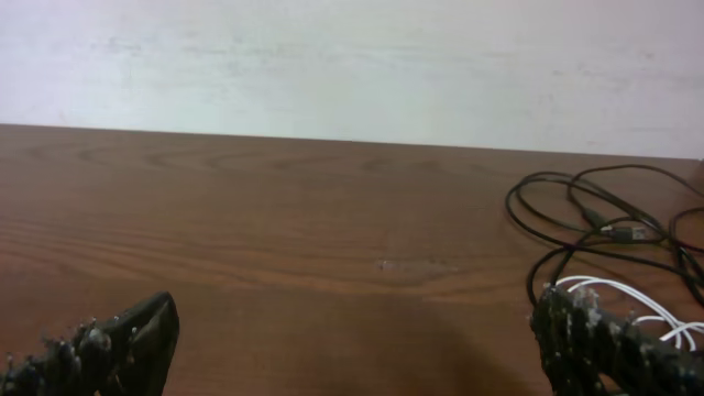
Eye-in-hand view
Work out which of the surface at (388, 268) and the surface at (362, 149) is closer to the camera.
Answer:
the surface at (388, 268)
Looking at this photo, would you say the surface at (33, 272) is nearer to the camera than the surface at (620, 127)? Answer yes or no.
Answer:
yes
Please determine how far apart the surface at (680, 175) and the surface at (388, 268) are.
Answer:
0.514 m
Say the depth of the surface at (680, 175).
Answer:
0.539 m
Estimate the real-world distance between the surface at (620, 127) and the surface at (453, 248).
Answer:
0.418 m
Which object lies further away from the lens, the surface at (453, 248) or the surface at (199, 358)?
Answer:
the surface at (453, 248)
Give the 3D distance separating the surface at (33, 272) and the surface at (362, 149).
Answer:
0.437 m
